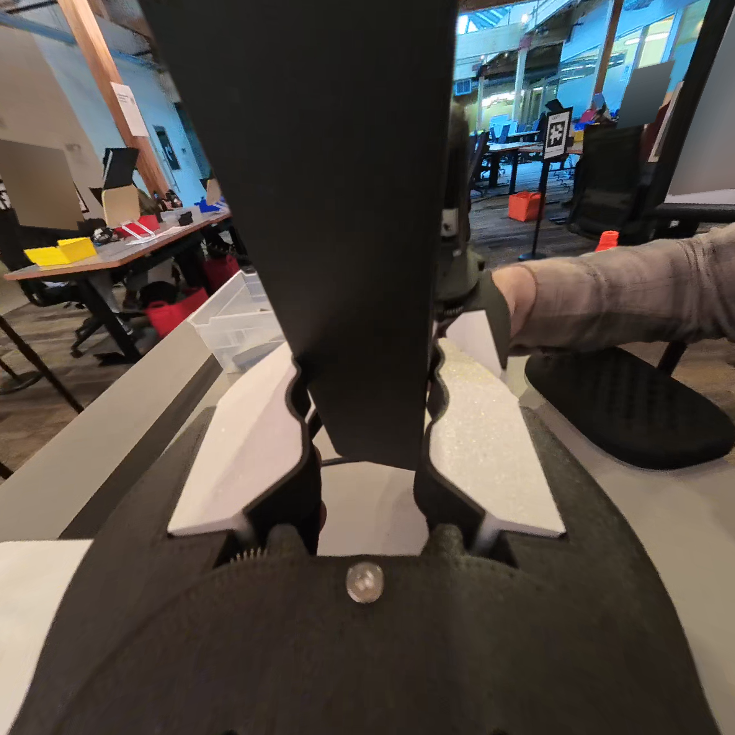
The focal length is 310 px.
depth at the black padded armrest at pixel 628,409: 30.7 cm
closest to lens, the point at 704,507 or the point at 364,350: The point at 364,350
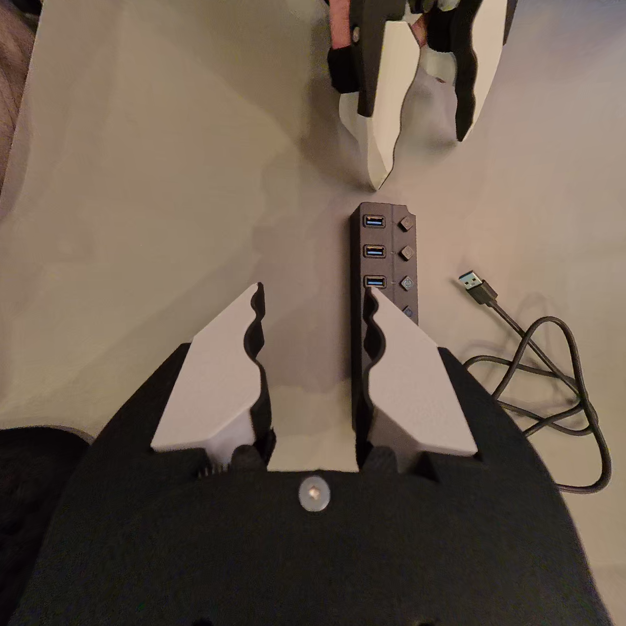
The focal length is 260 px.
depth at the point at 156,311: 18.6 cm
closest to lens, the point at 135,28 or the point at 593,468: The point at 135,28
